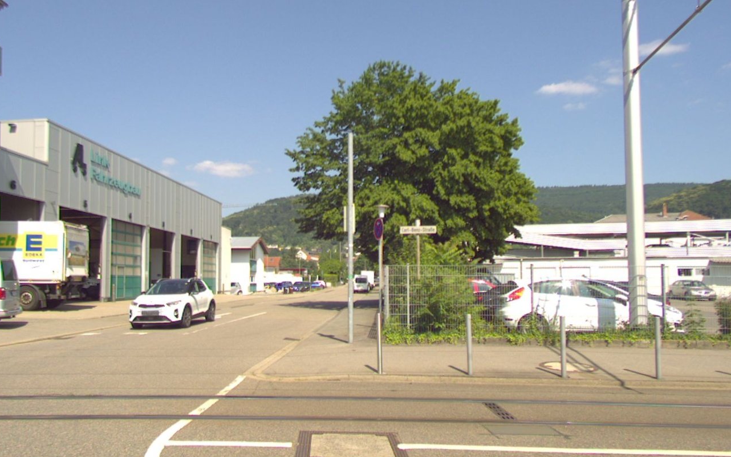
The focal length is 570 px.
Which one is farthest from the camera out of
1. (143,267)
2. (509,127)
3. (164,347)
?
(143,267)

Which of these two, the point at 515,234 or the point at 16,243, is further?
the point at 515,234

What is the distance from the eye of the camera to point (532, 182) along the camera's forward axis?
26.8 metres

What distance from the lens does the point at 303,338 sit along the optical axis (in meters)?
15.2

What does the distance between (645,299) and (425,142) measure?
15.7 m

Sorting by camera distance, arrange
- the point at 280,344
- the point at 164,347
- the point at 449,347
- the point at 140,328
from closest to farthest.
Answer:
1. the point at 449,347
2. the point at 164,347
3. the point at 280,344
4. the point at 140,328

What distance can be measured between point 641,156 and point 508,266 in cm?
3784

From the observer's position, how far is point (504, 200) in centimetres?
2673

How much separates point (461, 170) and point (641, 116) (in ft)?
45.2

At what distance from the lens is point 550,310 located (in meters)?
13.1

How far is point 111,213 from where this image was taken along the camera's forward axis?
31589 millimetres

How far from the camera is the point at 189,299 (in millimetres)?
17448

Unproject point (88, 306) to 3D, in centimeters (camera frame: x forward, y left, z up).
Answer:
(2903, 1484, -407)

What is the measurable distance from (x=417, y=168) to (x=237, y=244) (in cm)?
4464

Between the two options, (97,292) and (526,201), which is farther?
(97,292)

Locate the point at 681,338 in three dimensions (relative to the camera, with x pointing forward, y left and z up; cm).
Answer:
(1189, -618, -211)

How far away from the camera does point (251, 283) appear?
2648 inches

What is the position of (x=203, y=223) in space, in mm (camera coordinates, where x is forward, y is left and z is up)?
(48380, 14118, 387)

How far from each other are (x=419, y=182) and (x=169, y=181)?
20851 mm

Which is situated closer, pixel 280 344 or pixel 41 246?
pixel 280 344

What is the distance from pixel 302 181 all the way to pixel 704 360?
2129 cm

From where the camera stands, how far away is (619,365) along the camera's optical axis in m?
10.0

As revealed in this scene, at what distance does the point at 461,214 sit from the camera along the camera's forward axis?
29242 millimetres
